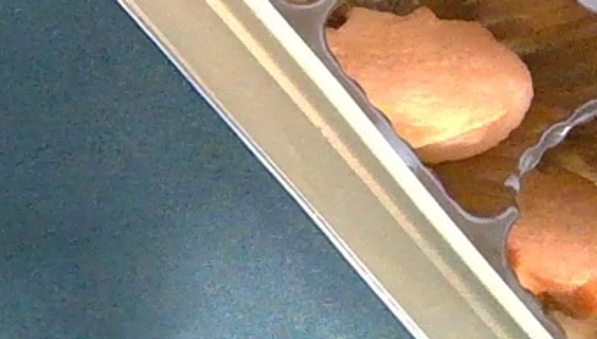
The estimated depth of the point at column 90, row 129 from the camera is 15.2 centimetres.
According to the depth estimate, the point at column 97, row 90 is 15.3 centimetres from the camera.
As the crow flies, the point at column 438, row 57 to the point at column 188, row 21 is 4.5 centimetres.
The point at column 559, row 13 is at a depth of 13.7 centimetres.
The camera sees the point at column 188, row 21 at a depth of 12.8 centimetres.
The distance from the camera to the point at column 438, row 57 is 14.1 centimetres.
